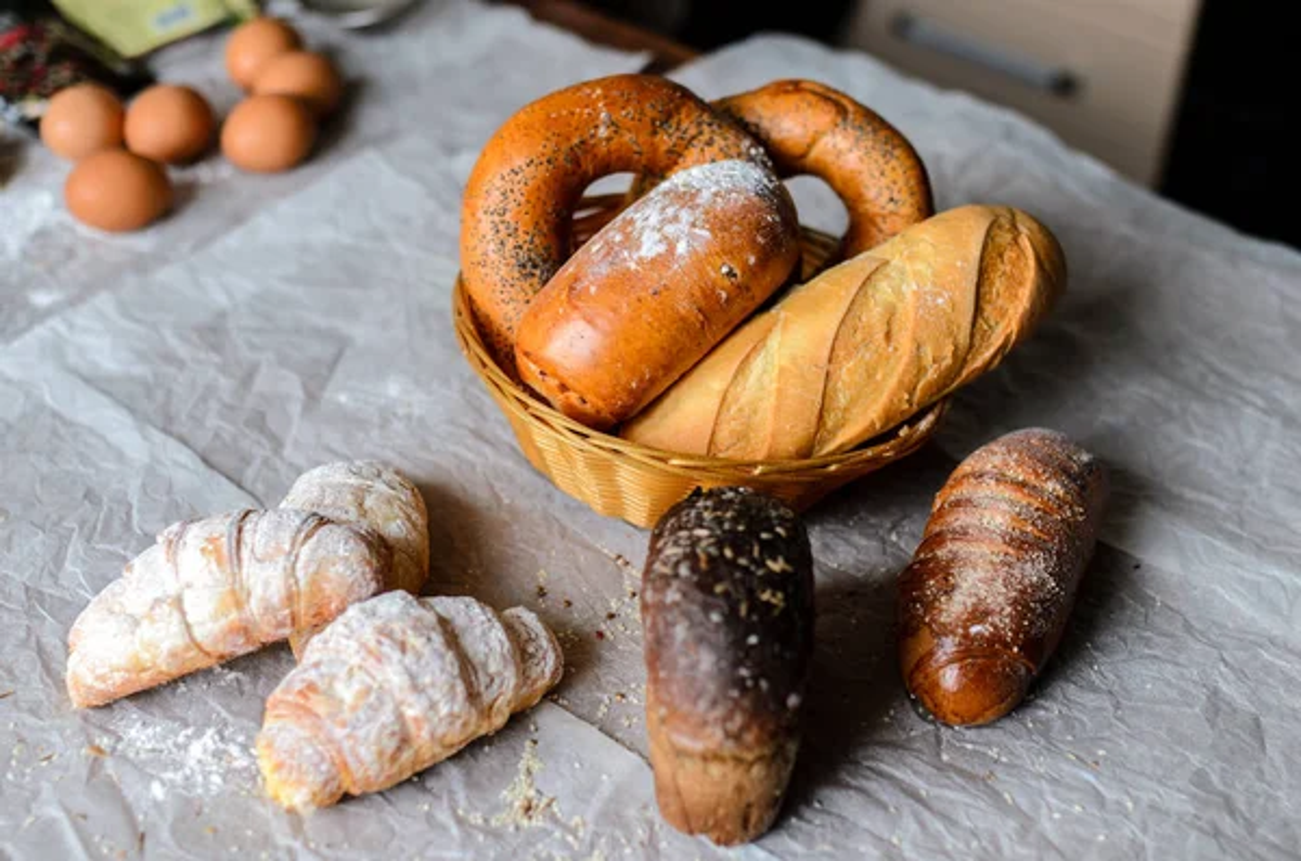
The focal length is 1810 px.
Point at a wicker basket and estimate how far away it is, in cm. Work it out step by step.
Location: (655, 469)
Endpoints: (495, 400), (911, 452)
Apparent size = √((911 − 495)² + (452 − 400)²) = 419 px
Actual size ≈ 17.1 cm
Distance = focal length × actual size / apparent size = 1810 × 17.1 / 419 = 73.9 cm
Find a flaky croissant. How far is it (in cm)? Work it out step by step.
Location: (217, 597)
Endpoints: (68, 658), (371, 534)
Apparent size = √((371 − 68)² + (658 − 534)²) = 327 px
Actual size ≈ 12.3 cm
Distance = focal length × actual size / apparent size = 1810 × 12.3 / 327 = 68.1 cm
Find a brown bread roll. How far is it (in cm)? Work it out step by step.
Location: (866, 341)
Endpoints: (649, 445), (1057, 246)
Apparent size = √((1057 − 649)² + (445 − 246)²) = 454 px
Actual size ≈ 18.5 cm
Distance = focal length × actual size / apparent size = 1810 × 18.5 / 454 = 73.8 cm
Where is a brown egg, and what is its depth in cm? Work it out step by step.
Location: (118, 191)
Endpoints: (63, 189), (170, 191)
Apparent size = √((170 − 63)² + (191 − 189)²) = 107 px
Actual size ≈ 5.5 cm
Distance = focal length × actual size / apparent size = 1810 × 5.5 / 107 = 93.0 cm
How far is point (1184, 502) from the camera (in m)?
0.819
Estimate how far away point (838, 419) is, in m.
0.735
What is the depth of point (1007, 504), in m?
0.723
